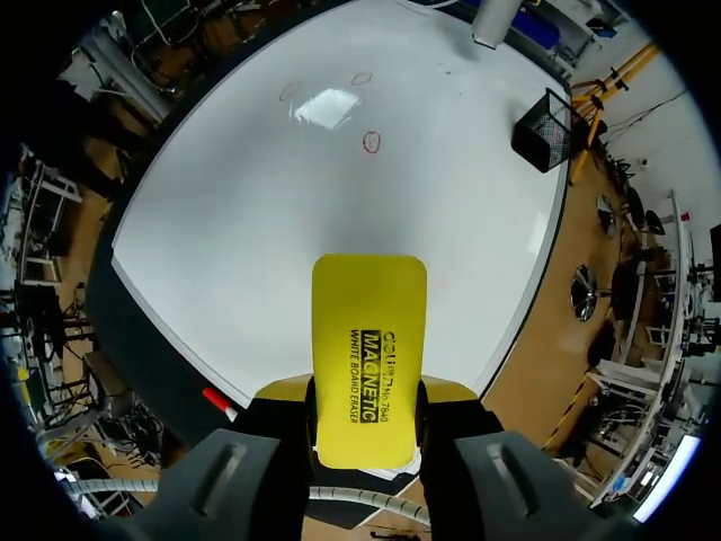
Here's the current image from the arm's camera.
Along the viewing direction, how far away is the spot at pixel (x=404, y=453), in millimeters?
85 mm
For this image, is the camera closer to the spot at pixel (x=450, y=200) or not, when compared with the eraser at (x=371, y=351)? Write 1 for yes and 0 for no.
0
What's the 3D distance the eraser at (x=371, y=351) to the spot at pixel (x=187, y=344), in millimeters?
272 mm
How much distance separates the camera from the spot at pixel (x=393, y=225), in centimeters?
24.6 cm
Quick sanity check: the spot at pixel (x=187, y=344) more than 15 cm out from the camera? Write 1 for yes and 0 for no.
1
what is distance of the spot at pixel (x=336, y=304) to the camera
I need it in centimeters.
8.8 cm
